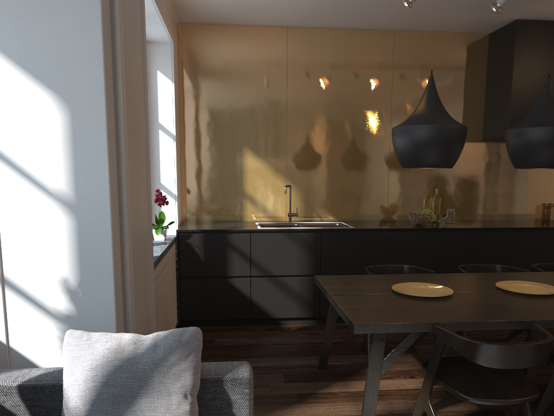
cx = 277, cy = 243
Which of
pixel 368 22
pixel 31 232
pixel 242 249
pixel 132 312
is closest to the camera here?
pixel 31 232

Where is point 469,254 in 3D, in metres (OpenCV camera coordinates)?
(1.79, 0.10, 4.44)

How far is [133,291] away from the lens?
88.5 inches

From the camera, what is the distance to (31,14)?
185 centimetres

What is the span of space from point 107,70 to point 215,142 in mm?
2823

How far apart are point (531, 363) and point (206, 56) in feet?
12.8

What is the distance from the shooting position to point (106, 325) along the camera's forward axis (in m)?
2.06

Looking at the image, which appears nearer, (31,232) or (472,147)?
(31,232)

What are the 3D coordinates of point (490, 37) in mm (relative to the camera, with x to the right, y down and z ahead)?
(2159, -2085, 4827)

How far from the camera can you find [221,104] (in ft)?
15.4

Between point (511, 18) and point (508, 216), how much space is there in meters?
1.97

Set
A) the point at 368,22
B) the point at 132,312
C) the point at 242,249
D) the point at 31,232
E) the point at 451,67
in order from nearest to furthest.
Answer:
the point at 31,232, the point at 132,312, the point at 242,249, the point at 368,22, the point at 451,67

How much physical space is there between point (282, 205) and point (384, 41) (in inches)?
75.7

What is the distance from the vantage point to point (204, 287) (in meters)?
4.25

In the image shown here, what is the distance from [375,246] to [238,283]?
4.20 feet

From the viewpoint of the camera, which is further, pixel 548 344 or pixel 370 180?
pixel 370 180

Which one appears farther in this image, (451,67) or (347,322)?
(451,67)

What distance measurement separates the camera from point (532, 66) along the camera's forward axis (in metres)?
4.47

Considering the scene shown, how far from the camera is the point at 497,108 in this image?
4.72 m

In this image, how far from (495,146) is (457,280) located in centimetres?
251

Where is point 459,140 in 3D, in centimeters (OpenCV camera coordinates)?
(98, -56, 258)

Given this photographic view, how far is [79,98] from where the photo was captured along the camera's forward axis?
1.91m

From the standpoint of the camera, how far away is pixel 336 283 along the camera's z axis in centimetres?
309
